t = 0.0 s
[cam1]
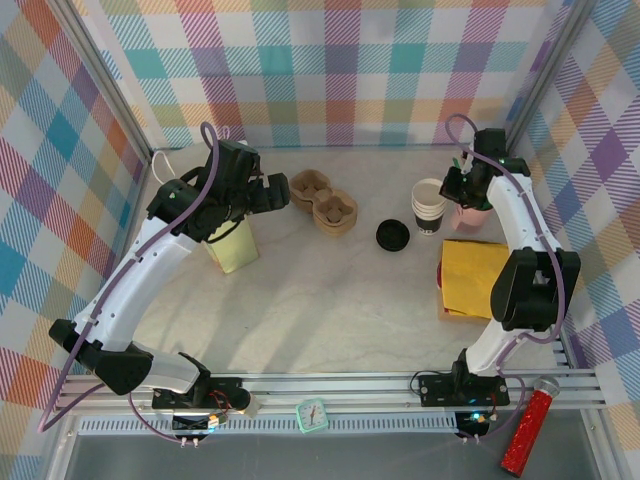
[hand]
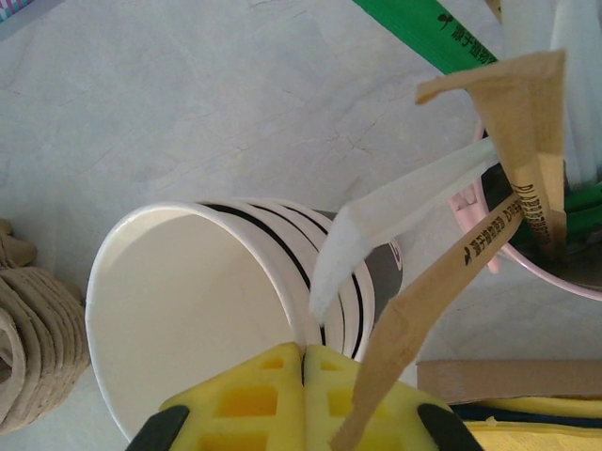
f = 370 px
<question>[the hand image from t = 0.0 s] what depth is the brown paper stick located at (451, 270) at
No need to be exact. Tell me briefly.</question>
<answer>8 centimetres, roughly.</answer>
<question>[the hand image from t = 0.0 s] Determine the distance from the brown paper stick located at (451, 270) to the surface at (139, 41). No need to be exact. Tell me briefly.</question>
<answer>roughly 33 centimetres</answer>
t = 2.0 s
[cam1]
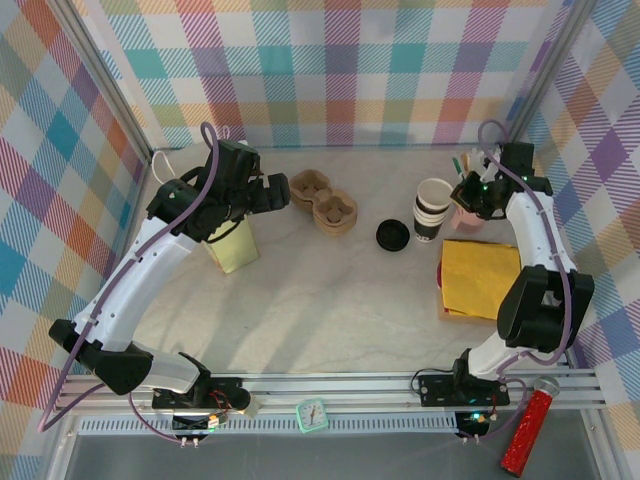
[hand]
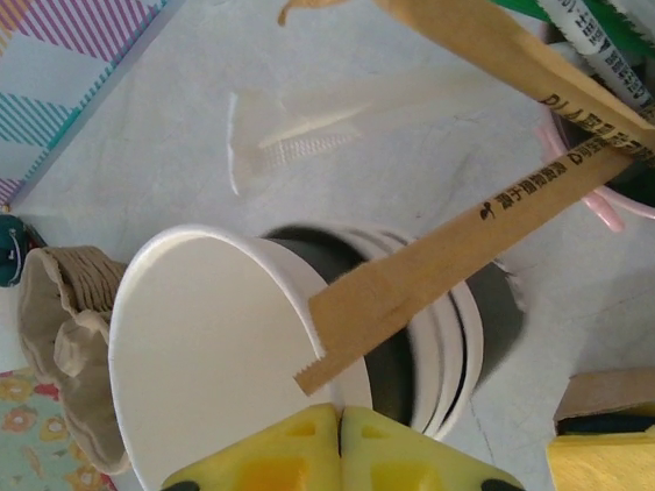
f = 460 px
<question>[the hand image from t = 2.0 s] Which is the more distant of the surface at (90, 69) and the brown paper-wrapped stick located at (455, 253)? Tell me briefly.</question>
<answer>That would be the surface at (90, 69).</answer>
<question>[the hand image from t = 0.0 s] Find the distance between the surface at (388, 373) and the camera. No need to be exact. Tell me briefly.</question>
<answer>Depth: 6 centimetres.</answer>
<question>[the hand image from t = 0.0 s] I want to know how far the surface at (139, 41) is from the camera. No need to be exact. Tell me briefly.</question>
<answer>It's about 31 centimetres away.</answer>
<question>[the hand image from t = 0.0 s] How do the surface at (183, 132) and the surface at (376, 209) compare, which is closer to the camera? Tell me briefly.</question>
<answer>The surface at (376, 209) sits closer.</answer>
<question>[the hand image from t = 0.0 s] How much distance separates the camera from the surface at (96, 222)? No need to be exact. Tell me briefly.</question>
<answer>33 centimetres, roughly.</answer>
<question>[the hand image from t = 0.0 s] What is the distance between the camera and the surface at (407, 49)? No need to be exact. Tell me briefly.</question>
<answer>It's roughly 24 centimetres from the lens.</answer>
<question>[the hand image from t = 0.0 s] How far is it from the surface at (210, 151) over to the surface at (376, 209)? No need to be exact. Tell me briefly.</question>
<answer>roughly 24 centimetres</answer>
